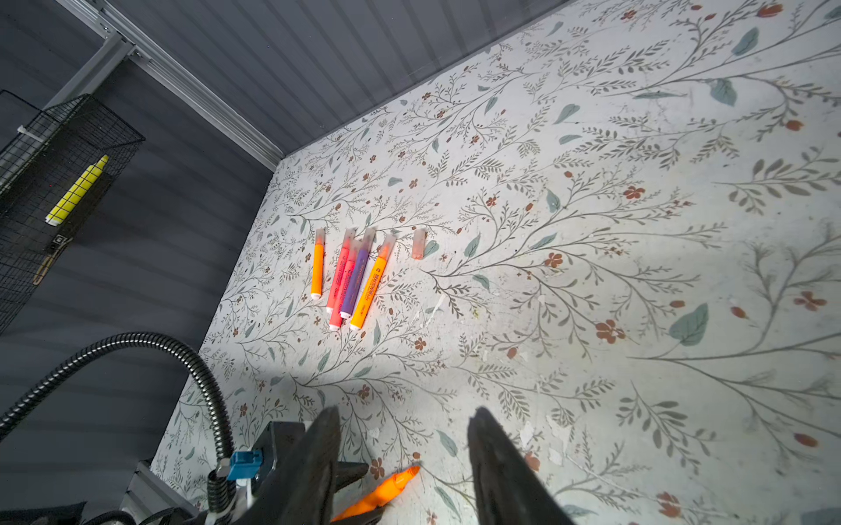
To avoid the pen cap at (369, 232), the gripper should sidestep right.
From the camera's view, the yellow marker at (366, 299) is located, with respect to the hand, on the left.
